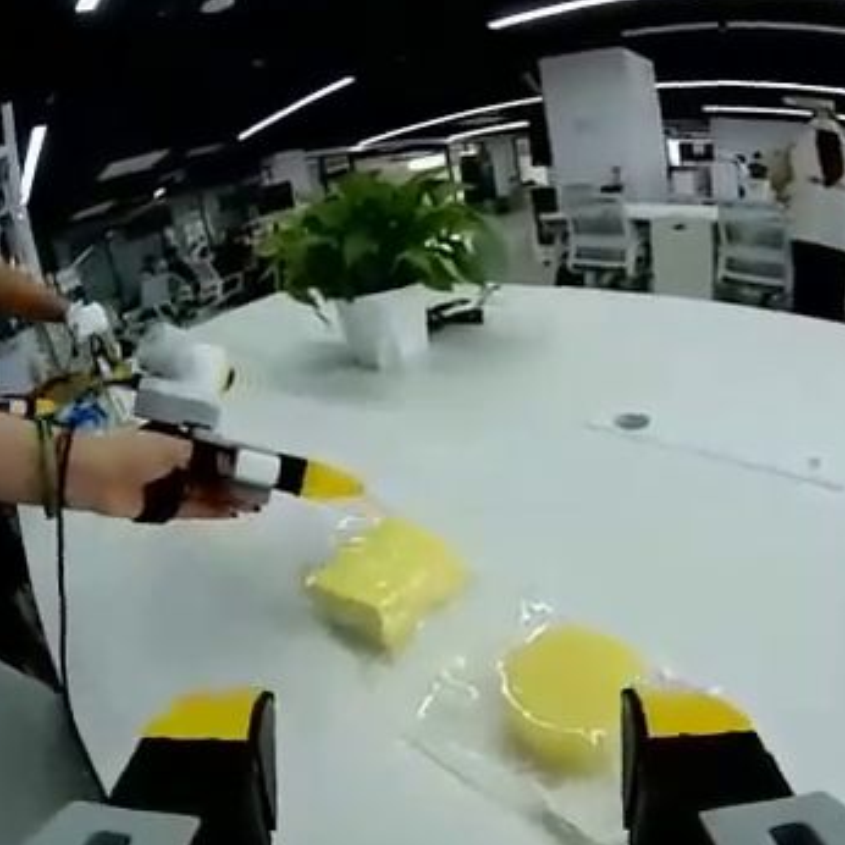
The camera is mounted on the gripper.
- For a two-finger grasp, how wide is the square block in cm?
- 9.8 cm
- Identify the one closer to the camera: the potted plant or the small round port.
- the small round port
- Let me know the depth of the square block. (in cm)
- 34.6 cm
